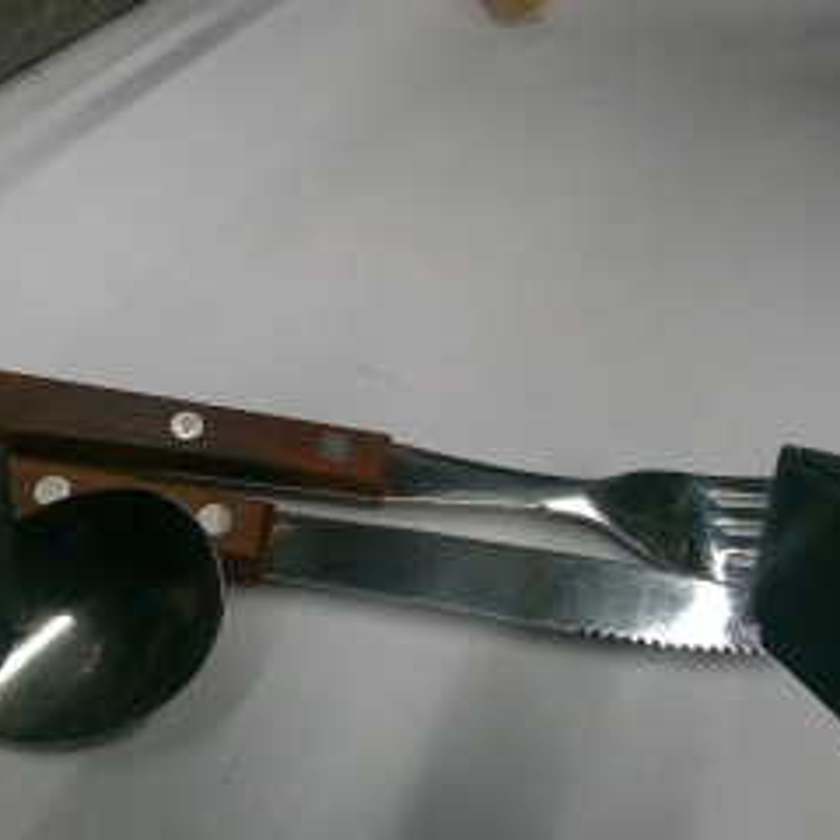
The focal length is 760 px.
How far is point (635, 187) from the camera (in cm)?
20.9
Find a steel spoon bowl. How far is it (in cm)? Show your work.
Pixel: (117, 558)
Opposite edges: (72, 743), (142, 490)
Size in pixels = √((142 - 72)² + (743 - 490)²) = 263 px
Real size ≈ 3.7 cm
Depth = focal length · real size / size in pixels = 760 · 3.7 / 263 = 10.7 cm
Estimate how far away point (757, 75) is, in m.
0.255
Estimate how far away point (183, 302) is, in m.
0.168
